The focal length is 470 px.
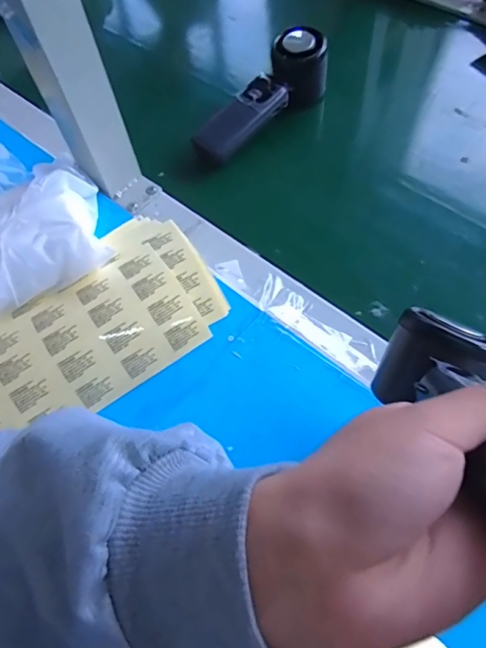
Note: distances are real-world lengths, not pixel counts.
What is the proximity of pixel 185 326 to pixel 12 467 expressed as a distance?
0.565 ft

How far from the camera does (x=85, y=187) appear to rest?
0.413 m

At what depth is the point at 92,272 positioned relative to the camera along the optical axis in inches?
14.25

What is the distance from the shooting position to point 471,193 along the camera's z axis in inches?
16.89

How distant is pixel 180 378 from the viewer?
34.5cm

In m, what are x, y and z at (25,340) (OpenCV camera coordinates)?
(-0.158, 0.012, 0.339)

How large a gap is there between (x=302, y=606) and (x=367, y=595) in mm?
18

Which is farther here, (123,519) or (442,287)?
(442,287)

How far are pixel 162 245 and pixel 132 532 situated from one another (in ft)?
0.817

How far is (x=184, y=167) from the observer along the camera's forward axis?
472 mm

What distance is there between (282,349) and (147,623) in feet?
0.744

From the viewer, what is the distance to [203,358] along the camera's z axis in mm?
351

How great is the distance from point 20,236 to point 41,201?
41 millimetres

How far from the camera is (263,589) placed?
0.136 m

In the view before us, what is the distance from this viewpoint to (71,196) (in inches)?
15.29

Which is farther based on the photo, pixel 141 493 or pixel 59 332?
pixel 59 332

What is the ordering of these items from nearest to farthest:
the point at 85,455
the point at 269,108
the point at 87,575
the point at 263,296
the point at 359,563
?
1. the point at 359,563
2. the point at 87,575
3. the point at 85,455
4. the point at 263,296
5. the point at 269,108

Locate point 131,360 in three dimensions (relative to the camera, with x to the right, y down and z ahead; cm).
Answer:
(-8.2, 2.7, 34.5)

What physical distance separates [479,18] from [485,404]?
0.596m

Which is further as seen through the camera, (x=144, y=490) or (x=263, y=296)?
(x=263, y=296)

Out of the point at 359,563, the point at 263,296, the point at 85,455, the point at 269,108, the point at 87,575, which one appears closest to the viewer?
the point at 359,563

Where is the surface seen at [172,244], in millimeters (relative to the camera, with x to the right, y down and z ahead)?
(-56, -63, 372)

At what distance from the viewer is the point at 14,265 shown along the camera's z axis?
34.2 cm
